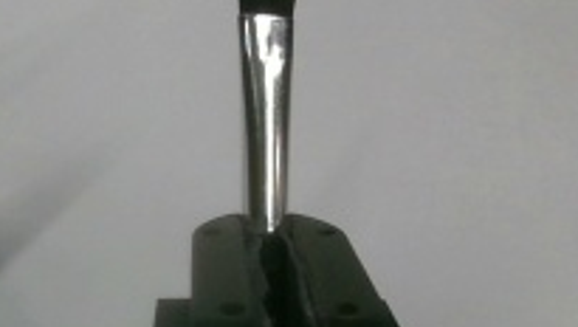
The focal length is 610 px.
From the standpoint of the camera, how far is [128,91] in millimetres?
224

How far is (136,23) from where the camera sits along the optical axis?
24.3cm

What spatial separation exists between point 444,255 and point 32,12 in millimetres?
178

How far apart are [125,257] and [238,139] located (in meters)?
0.06

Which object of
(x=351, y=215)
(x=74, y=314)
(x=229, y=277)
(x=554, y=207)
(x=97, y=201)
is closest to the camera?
(x=229, y=277)

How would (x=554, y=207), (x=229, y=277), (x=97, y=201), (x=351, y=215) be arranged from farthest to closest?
(x=554, y=207) > (x=351, y=215) > (x=97, y=201) > (x=229, y=277)

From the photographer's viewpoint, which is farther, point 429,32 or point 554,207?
point 429,32

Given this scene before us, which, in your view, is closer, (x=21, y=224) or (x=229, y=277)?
(x=229, y=277)

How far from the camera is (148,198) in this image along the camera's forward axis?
0.20 metres

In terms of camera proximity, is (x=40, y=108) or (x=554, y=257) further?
(x=554, y=257)

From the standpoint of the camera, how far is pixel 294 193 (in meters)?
0.22

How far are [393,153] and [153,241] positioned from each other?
10.0 cm

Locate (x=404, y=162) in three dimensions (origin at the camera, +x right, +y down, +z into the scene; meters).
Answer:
(0.043, 0.000, 0.243)

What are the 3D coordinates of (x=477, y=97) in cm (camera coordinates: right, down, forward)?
(7.8, -2.7, 27.3)

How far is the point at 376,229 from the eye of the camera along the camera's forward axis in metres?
0.22

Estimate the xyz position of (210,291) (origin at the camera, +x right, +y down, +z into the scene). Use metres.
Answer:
(-0.010, 0.017, 0.078)

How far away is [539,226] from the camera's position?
0.24m

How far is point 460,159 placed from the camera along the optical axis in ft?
0.83

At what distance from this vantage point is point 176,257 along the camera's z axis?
19.4 cm

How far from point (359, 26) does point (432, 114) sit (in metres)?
0.05

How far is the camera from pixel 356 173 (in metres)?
0.23

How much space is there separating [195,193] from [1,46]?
9.2cm
